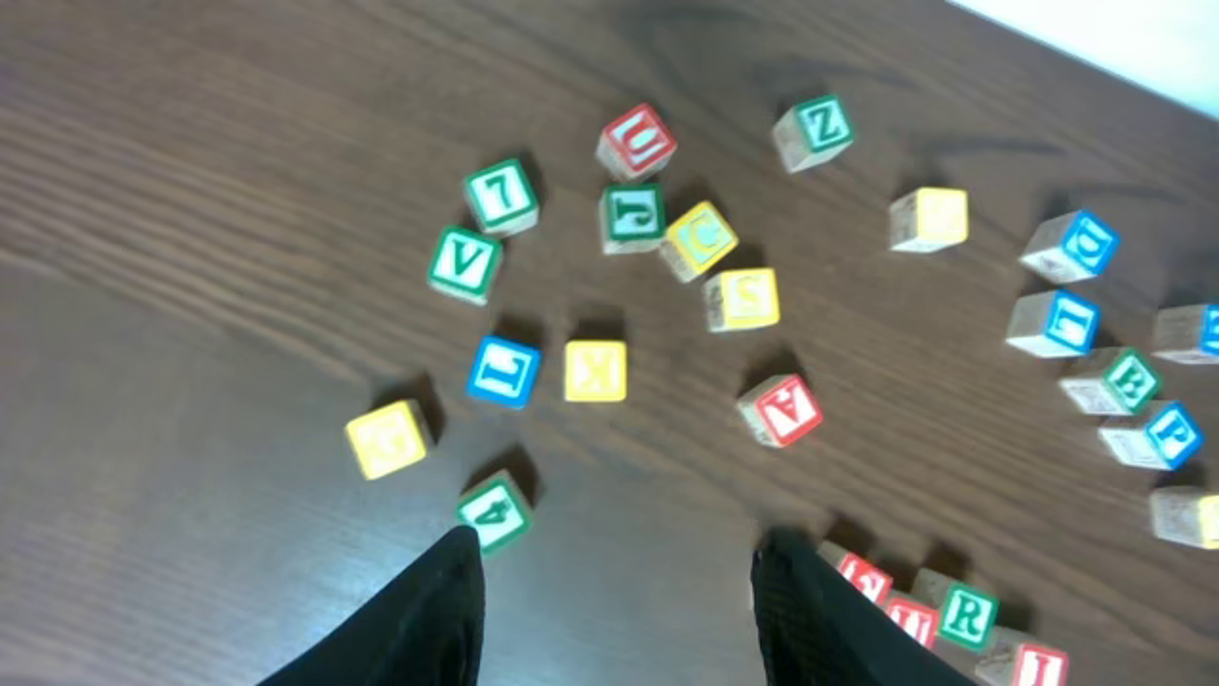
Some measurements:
Query: If the pale-yellow-topped cube @ (595,383) drifted to the right in the image and the pale yellow cube @ (928,216) didn't move, would the two get closer horizontally?
(A) yes
(B) no
Result: (A)
Query: If a robot misplaced the pale yellow cube @ (928,216) onto the pale-yellow-topped cube @ (595,383)'s location, which direction in the image fixes it, right or left?
(A) left
(B) right
Result: (B)
